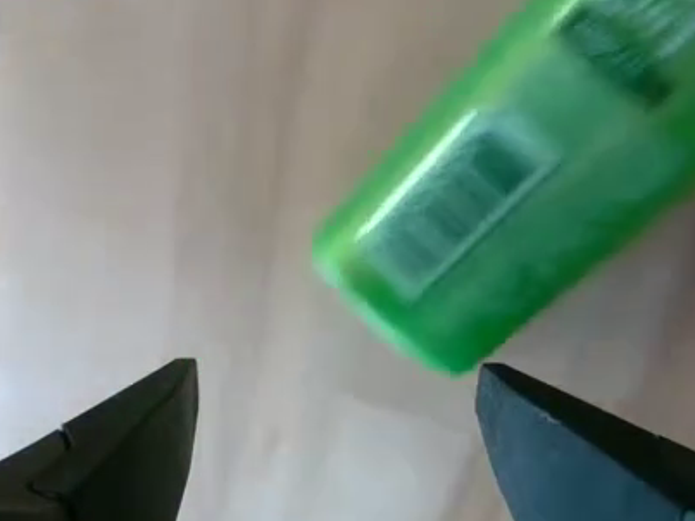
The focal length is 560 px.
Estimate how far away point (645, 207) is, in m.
0.077
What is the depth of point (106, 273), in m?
0.132
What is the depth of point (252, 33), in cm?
10.6
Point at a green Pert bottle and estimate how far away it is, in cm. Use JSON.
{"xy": [635, 78], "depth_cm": 7.2}
